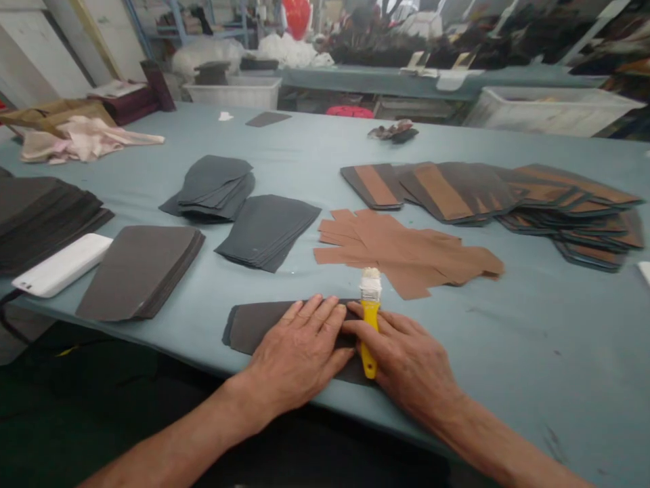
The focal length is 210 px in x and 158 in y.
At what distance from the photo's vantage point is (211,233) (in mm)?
398

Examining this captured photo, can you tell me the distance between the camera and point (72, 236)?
0.31 m

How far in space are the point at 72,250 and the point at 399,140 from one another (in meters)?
1.01

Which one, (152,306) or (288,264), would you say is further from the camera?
(288,264)

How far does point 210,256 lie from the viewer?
0.35m

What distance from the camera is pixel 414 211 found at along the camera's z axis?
1.781 feet

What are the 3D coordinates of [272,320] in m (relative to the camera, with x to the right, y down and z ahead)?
(-0.075, 0.147, 0.298)

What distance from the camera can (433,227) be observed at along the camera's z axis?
51.4 centimetres

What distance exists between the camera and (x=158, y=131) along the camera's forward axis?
2.316ft

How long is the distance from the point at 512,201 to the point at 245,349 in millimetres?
651

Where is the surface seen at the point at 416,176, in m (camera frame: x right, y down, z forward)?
(0.218, -0.225, 0.611)

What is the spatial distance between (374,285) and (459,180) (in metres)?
0.47

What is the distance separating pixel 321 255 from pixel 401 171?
0.41 metres

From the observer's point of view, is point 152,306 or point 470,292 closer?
point 152,306

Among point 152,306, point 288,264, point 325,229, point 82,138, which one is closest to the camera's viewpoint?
point 152,306

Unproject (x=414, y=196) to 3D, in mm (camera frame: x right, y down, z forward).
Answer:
(201, -149, 572)

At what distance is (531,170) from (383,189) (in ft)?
1.23

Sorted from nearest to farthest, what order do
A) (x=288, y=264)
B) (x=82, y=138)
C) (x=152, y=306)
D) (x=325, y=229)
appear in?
1. (x=152, y=306)
2. (x=288, y=264)
3. (x=325, y=229)
4. (x=82, y=138)

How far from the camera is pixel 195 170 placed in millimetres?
446

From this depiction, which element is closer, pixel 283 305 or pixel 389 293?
pixel 283 305

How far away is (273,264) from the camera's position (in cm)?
36.0

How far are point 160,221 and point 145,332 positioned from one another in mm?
280

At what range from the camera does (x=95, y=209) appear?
1.114ft
